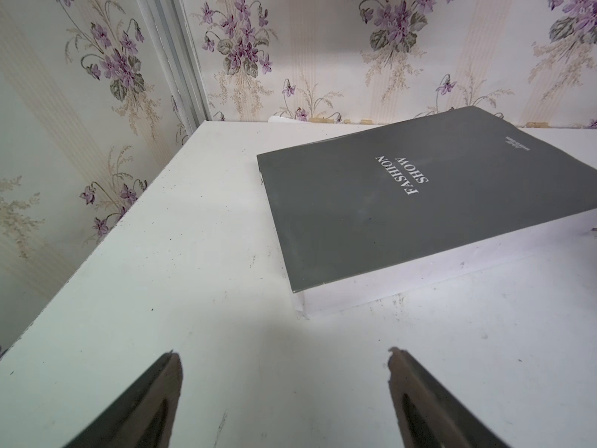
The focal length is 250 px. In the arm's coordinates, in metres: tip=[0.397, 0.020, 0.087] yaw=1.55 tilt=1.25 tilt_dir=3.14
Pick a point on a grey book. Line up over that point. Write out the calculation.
Grey book: at (381, 198)
Where the gripper would land: (295, 411)
Error right in the picture ≈ 0.078 m
Error up in the picture ≈ 0.131 m
Picture right, in the arm's axes = (cos(yaw), sin(yaw)) = (cos(1.55), sin(1.55)) = (0.021, 1.000)
Picture up, in the arm's axes = (-sin(yaw), cos(yaw)) = (-1.000, 0.021)
Move = error right × picture right + error up × picture up = 0.078 × (0.021, 1.000) + 0.131 × (-1.000, 0.021) = (-0.129, 0.081) m
Target = tip + move = (0.397, 0.020) + (-0.129, 0.081) = (0.268, 0.101) m
Length of the move = √((-0.129)² + 0.081²) = 0.152 m
Lined up to begin with (within 0.02 m)? 0.152 ≥ 0.02, so no
